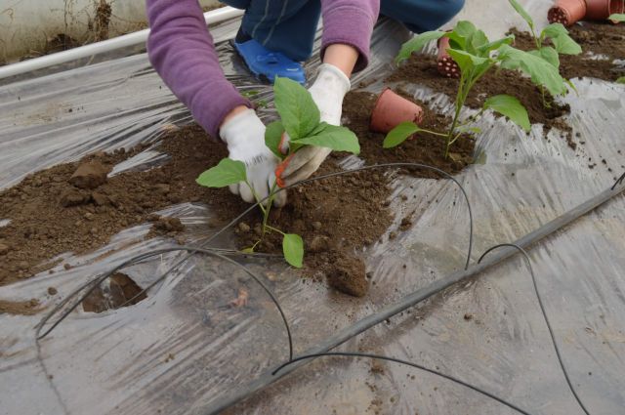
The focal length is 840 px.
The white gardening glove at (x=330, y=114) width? 8 cm
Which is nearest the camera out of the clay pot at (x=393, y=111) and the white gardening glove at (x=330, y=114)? the white gardening glove
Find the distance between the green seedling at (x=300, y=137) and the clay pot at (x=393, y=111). 36 cm
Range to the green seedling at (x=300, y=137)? 114 cm
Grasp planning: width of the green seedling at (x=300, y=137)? 23 cm
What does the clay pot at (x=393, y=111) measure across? 9 cm
